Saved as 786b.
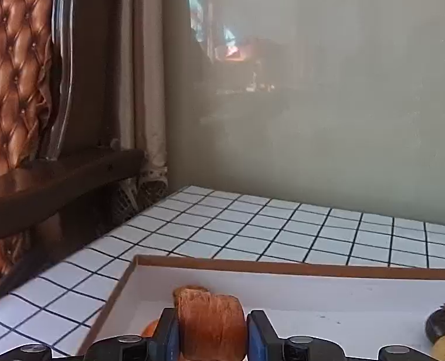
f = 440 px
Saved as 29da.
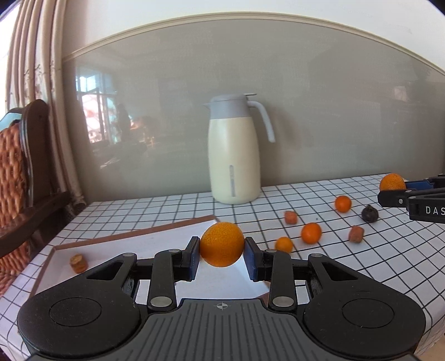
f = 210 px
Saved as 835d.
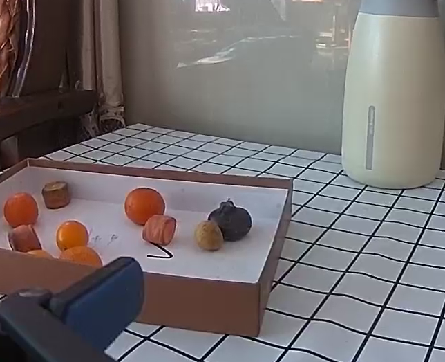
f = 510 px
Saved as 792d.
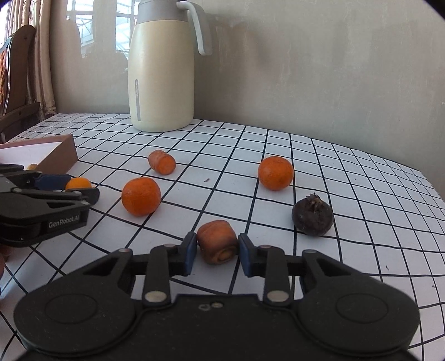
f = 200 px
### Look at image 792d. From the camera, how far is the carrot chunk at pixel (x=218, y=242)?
Roughly 0.134 meters

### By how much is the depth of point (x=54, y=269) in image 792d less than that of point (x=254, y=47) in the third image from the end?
0.395 meters

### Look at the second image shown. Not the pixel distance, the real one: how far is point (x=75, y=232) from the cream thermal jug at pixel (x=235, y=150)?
Roughly 0.472 meters

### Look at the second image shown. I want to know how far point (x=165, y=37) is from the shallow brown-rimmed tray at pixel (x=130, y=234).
Roughly 0.589 meters

